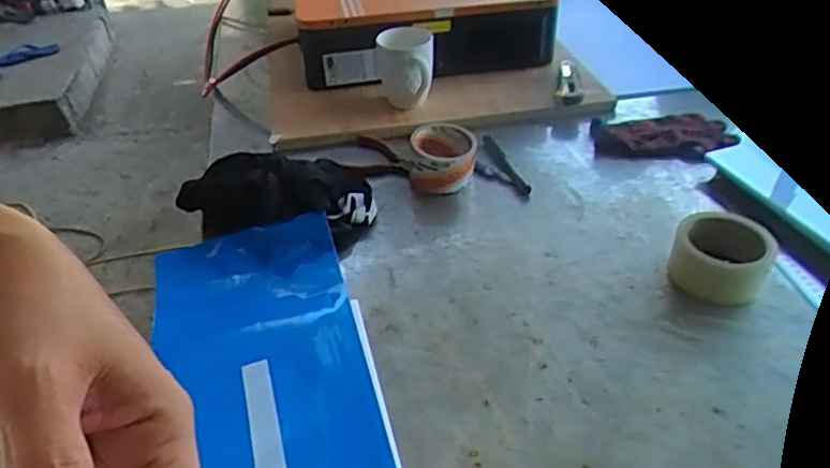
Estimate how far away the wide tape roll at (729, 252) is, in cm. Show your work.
Edge pixels: (669, 257), (776, 257)
Real span ≈ 11.1 cm
Span in pixels = 776 - 669 = 107 px
Focal length ≈ 650 px
Depth = focal length * real span / span in pixels = 650 * 11.1 / 107 = 67.4 cm
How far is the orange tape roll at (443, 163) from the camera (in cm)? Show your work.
Edge pixels: (443, 122), (443, 194)
Real span ≈ 9.4 cm
Span in pixels = 194 - 122 = 72 px
Depth = focal length * real span / span in pixels = 650 * 9.4 / 72 = 84.9 cm
